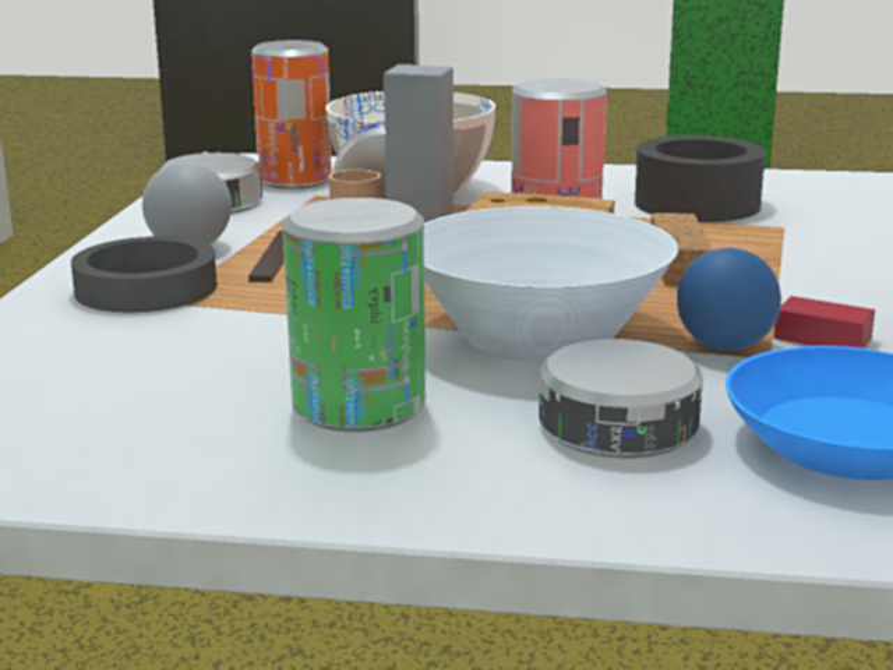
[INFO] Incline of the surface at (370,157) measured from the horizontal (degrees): 90°
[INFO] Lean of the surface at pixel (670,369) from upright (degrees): 90°
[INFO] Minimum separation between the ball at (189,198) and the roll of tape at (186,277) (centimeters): 1.5 cm
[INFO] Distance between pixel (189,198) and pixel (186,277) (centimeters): 10.4 cm
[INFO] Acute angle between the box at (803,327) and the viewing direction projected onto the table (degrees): 60°
